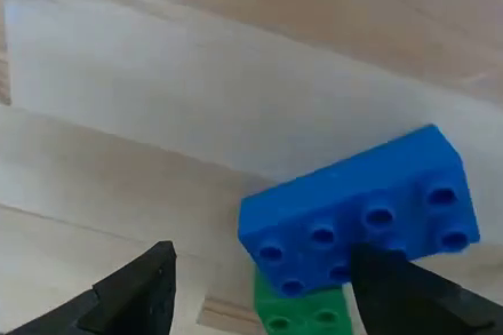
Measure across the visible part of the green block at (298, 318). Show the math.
Physical size ≈ 3.4 cm
Endpoints: (255, 309), (351, 330)
Size in the image = √((351 - 255)² + (330 - 309)²) = 98 px
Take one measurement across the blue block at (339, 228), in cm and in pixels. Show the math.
Physical size ≈ 5.9 cm
Endpoints: (256, 262), (465, 179)
Size in the image = √((465 - 256)² + (262 - 179)²) = 225 px
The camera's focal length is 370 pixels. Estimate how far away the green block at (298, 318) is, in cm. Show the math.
Distance from the camera = focal length · physical size / size in the image = 370 · 3.4 / 98 = 12.8 cm
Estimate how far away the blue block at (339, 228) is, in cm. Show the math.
Distance from the camera = focal length · physical size / size in the image = 370 · 5.9 / 225 = 9.7 cm
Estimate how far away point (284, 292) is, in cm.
11.7
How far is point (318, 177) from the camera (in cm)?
11.3
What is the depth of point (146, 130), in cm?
11.8
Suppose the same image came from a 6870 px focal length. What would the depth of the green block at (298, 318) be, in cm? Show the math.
Distance from the camera = focal length · physical size / size in the image = 6870 · 3.4 / 98 = 238.3 cm
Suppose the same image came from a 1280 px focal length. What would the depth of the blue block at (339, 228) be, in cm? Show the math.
Distance from the camera = focal length · physical size / size in the image = 1280 · 5.9 / 225 = 33.6 cm
